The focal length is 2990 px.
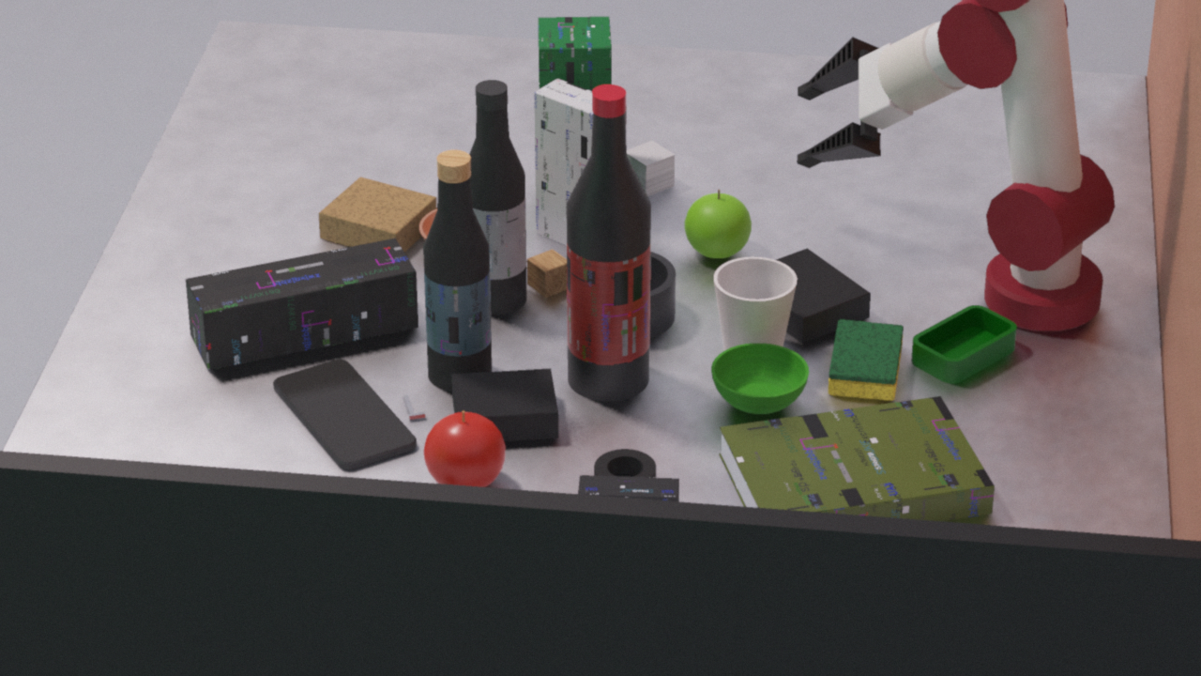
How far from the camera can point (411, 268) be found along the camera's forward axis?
2.816m

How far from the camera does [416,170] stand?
3098 millimetres

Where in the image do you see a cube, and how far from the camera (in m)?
[547, 273], 2.877 m

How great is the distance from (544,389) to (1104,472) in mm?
507

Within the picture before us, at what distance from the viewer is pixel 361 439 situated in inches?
105.44

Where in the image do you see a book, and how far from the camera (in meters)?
(860, 463), 2.612 meters

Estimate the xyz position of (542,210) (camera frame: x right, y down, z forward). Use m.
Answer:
(-0.057, -0.126, 2.971)

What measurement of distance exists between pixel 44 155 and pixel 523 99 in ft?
5.041

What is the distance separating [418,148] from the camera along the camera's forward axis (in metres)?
3.136

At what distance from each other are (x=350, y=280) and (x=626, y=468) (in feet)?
1.128

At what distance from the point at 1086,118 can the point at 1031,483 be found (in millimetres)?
677

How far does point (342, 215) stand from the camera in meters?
2.962

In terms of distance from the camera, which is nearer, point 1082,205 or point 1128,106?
point 1082,205

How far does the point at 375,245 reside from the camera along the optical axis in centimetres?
285.1

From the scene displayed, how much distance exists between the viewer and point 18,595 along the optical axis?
7.071ft

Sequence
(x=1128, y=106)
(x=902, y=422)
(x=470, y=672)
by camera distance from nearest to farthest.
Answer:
(x=470, y=672) < (x=902, y=422) < (x=1128, y=106)

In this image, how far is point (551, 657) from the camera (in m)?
2.124

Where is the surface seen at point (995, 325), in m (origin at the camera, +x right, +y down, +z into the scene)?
(0.374, -0.012, 2.825)

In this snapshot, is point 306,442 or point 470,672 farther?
point 306,442
